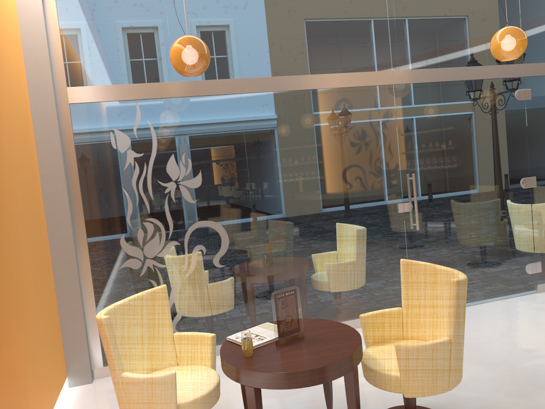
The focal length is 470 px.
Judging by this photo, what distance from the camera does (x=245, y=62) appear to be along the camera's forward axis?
454 cm

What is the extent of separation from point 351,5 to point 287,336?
3466mm

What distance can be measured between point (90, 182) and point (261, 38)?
2.10 m

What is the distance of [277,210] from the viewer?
4687mm

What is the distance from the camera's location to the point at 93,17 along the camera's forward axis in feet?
13.7

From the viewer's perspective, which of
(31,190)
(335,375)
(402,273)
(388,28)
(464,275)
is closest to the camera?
(335,375)

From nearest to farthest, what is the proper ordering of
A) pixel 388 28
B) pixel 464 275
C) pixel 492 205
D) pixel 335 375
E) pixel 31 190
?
pixel 335 375 < pixel 464 275 < pixel 31 190 < pixel 388 28 < pixel 492 205

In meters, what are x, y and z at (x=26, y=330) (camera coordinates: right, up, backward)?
(-1.64, -0.84, -3.15)

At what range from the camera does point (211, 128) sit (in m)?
4.49

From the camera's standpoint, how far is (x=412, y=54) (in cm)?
498

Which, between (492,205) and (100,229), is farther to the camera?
(492,205)

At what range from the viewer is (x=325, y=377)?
99.2 inches

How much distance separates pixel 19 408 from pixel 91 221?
178cm

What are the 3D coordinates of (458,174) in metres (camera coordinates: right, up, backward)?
(2.04, 0.33, -5.18)

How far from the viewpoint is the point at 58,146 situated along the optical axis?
4081 millimetres

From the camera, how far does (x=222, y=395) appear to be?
12.3 ft

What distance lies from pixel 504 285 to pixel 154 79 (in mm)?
4415

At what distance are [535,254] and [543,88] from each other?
6.26 ft

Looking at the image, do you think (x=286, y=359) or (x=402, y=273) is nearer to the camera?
(x=286, y=359)

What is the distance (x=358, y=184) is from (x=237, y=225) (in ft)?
4.38

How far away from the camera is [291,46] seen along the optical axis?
465cm

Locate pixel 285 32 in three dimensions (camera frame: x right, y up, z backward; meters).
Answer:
(0.13, 1.69, -4.62)
